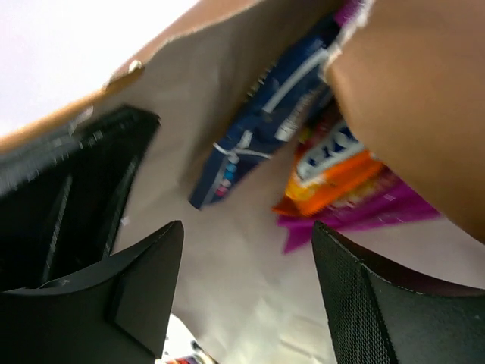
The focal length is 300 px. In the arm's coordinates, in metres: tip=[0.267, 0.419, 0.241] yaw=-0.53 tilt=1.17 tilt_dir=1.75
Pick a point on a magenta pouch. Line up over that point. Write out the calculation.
Magenta pouch: pixel (380, 212)
Going straight down, the gripper lands at: (363, 205)
Error right in the picture ≈ 0.007 m
Error up in the picture ≈ -0.004 m
Picture right, in the arm's axes = (cos(yaw), sin(yaw)) = (cos(-0.53), sin(-0.53)) = (0.863, -0.506)
Picture up, in the arm's axes = (-sin(yaw), cos(yaw)) = (0.506, 0.863)
Move = error right × picture right + error up × picture up = 0.007 × (0.863, -0.506) + (-0.004) × (0.506, 0.863) = (0.004, -0.007) m
Target = tip + move = (0.267, 0.419) + (0.004, -0.007) = (0.271, 0.412) m
Length of the move = √(0.004² + (-0.007)²) = 0.008 m
Already lined up (within 0.02 m)? 0.008 < 0.02, so yes
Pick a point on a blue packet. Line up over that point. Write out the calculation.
Blue packet: pixel (292, 89)
Going straight down, the gripper lands at: (363, 205)
Error right in the picture ≈ 0.012 m, after correcting for the viewing angle (in raw pixels, the point is left of the landing spot)
Error up in the picture ≈ 0.065 m
Picture right, in the arm's axes = (cos(yaw), sin(yaw)) = (cos(-0.53), sin(-0.53)) = (0.863, -0.506)
Picture up, in the arm's axes = (-sin(yaw), cos(yaw)) = (0.506, 0.863)
Move = error right × picture right + error up × picture up = 0.012 × (0.863, -0.506) + 0.065 × (0.506, 0.863) = (0.043, 0.050) m
Target = tip + move = (0.267, 0.419) + (0.043, 0.050) = (0.310, 0.469) m
Length of the move = √(0.043² + 0.050²) = 0.066 m
Already lined up (within 0.02 m)? 0.066 ≥ 0.02, so no
